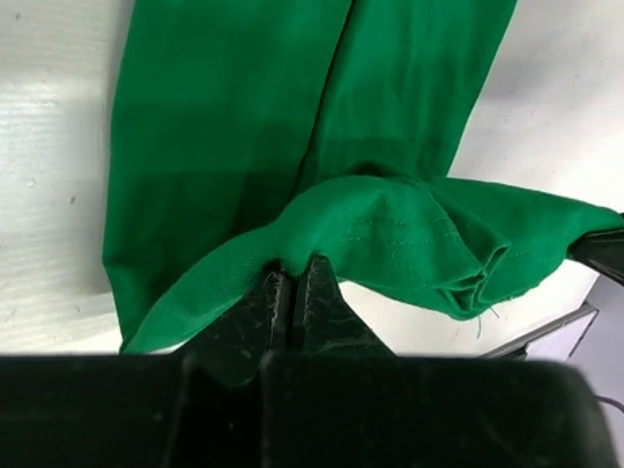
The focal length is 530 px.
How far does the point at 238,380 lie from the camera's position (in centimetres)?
6.6

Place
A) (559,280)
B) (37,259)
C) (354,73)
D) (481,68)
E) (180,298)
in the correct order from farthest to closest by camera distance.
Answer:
(559,280)
(481,68)
(354,73)
(37,259)
(180,298)

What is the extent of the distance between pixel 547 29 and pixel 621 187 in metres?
0.318

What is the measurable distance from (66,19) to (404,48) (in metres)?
0.149

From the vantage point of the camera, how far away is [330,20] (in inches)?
8.48

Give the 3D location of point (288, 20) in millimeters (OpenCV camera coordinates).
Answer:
(-9, -84, 205)

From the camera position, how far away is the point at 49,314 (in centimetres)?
22.7

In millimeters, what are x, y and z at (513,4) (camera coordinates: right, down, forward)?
(108, -123, 275)

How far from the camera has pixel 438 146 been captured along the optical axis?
310 mm

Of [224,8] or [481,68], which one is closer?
[224,8]

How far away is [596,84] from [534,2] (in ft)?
0.450

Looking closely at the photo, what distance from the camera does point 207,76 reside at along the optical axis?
7.83 inches

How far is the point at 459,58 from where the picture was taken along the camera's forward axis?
0.279 metres

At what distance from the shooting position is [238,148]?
0.744ft

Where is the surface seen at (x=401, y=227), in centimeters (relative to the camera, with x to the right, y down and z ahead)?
(3.1, -0.2, 18.1)

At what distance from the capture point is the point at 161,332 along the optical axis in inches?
7.45

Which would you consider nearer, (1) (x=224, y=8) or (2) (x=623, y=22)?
(1) (x=224, y=8)

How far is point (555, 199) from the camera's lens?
236 millimetres

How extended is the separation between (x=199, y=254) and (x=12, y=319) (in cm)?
7.9

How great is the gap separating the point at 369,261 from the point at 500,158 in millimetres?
243

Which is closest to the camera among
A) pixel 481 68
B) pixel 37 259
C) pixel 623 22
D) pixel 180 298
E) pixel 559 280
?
pixel 180 298

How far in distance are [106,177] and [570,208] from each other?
0.198 meters

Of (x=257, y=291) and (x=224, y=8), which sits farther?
(x=224, y=8)
